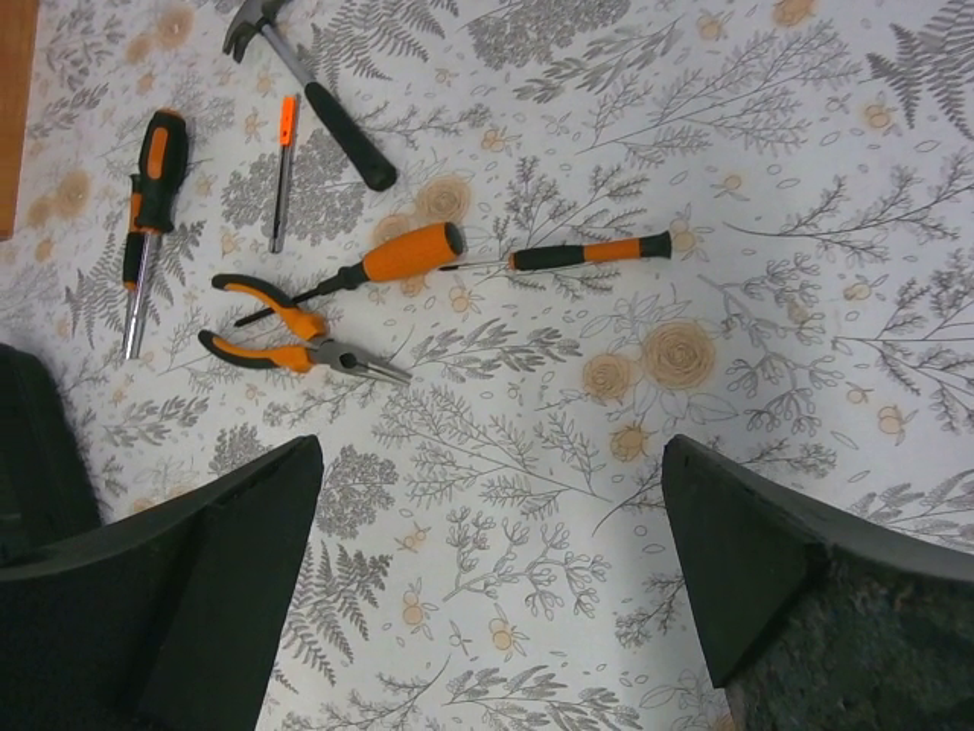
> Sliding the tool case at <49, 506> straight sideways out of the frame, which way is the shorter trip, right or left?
left
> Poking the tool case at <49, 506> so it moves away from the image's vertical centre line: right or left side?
right
